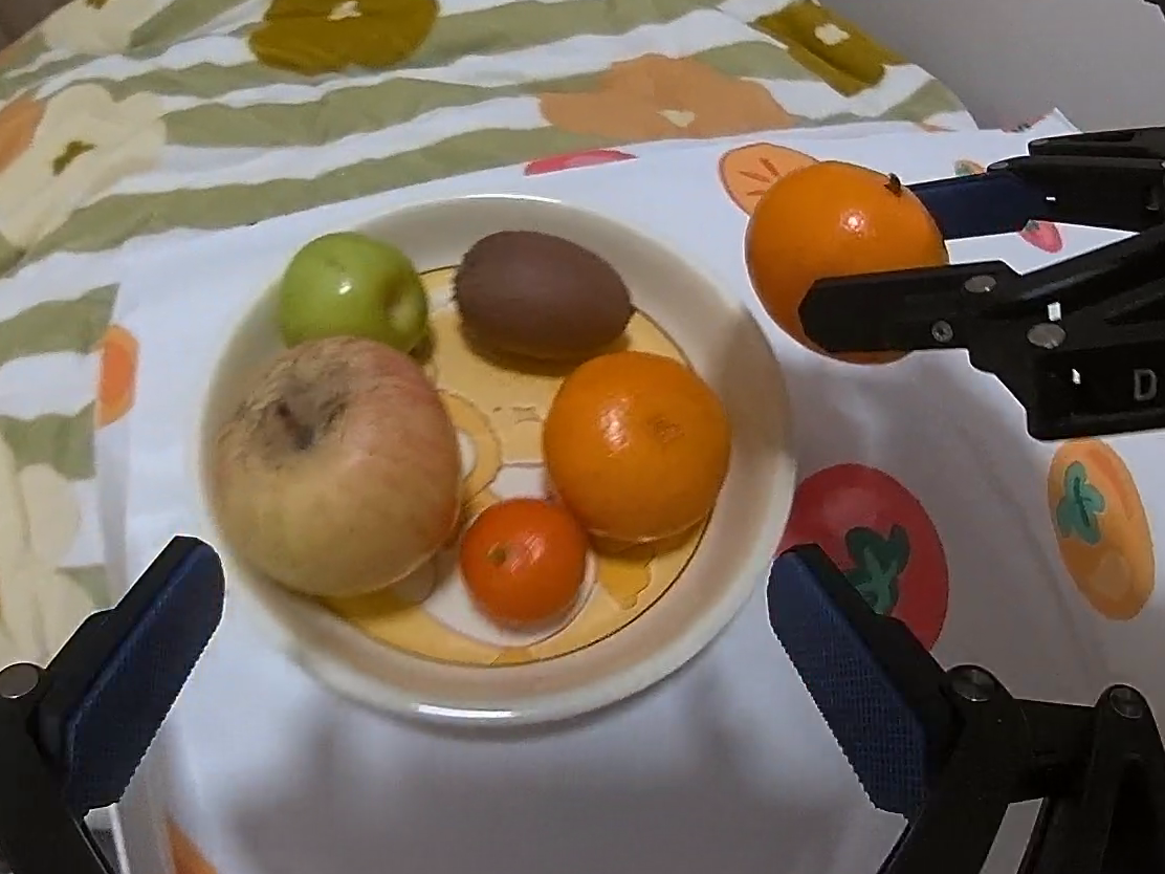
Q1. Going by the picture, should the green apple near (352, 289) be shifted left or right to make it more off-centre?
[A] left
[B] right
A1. A

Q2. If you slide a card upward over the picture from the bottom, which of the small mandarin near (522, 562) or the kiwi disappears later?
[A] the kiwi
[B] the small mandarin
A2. A

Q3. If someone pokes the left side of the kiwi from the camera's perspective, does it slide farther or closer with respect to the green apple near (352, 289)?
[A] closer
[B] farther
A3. B

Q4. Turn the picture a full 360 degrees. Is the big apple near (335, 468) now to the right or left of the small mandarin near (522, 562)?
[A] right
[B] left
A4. B

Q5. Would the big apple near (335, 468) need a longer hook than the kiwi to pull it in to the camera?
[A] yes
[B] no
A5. B

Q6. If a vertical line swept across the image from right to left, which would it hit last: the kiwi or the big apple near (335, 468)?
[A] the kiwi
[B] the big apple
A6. B

